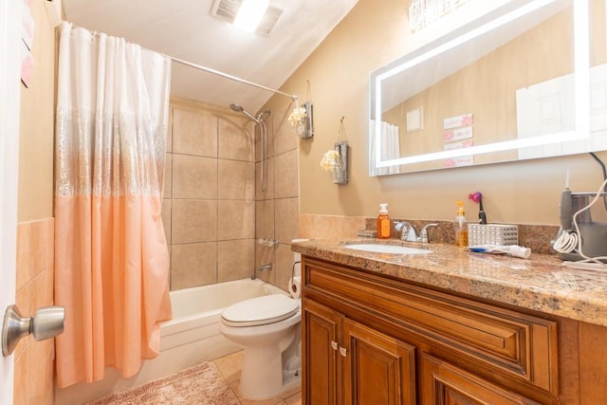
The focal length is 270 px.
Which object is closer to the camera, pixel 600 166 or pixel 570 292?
pixel 570 292

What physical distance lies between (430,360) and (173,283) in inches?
85.0

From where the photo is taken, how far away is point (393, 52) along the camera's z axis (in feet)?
4.63

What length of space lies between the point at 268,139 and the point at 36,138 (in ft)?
5.41

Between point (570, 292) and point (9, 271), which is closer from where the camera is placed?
point (9, 271)

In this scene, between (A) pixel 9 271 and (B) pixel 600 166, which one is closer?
(A) pixel 9 271

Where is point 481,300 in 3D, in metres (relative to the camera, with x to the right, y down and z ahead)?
(0.38, 0.21, 0.58)

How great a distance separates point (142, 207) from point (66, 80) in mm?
716

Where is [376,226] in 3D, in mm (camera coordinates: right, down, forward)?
(397, 130, 1462)

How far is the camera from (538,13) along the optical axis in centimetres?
95

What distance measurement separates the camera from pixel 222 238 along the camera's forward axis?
2.53 metres

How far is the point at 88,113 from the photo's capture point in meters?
1.39

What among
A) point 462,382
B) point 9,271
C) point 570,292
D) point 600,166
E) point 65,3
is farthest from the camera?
point 65,3

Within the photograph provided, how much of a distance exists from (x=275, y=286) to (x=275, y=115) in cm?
150

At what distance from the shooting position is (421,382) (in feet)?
2.25

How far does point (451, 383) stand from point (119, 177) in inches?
66.2

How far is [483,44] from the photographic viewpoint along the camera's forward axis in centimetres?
108

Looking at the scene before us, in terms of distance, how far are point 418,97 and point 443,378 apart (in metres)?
1.17

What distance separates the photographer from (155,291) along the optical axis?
59.4 inches

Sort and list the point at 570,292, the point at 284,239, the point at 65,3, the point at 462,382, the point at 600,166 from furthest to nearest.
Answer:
the point at 284,239 → the point at 65,3 → the point at 600,166 → the point at 462,382 → the point at 570,292

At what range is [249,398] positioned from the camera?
1.50m

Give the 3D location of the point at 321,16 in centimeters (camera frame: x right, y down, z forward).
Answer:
(11, -120, 173)

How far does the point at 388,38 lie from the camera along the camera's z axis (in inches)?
56.2
